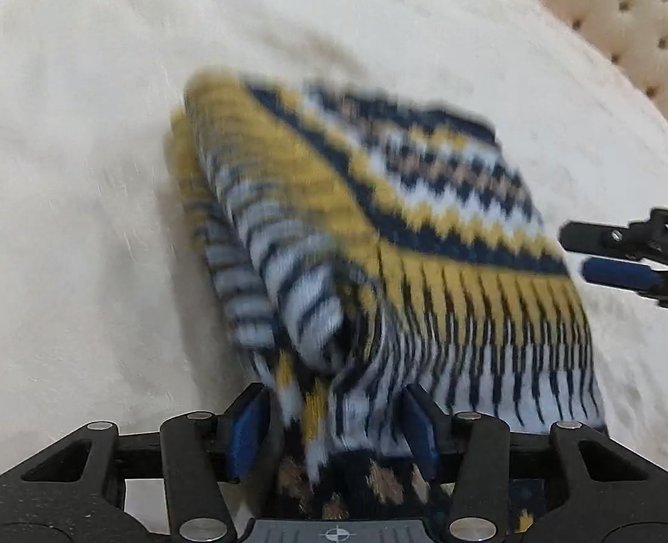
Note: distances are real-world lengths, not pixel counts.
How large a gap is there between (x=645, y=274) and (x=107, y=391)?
0.244 meters

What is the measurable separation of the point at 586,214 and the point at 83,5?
1.581ft

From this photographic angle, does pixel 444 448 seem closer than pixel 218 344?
Yes

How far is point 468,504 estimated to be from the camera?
0.065 m

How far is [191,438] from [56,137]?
0.175 m

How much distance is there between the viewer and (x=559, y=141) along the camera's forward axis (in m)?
0.515

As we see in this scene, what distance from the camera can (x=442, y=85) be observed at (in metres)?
0.419

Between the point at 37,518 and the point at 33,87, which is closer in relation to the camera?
the point at 37,518

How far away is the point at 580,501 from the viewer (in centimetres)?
6.1

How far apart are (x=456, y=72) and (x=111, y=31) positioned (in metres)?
0.367

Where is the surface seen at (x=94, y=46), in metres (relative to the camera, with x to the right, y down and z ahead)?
(-0.146, -0.140, 0.229)

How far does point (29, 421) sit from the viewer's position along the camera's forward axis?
12.4cm

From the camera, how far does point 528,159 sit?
1.358 feet

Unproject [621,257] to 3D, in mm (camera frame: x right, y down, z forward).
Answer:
(135, -8, 185)

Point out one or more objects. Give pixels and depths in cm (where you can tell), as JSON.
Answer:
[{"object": "small knit sweater", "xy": [378, 224]}, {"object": "cream bedspread", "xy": [5, 126], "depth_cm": 17.5}]

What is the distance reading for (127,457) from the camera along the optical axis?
0.286 ft

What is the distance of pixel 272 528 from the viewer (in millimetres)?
60

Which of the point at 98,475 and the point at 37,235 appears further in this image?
the point at 37,235
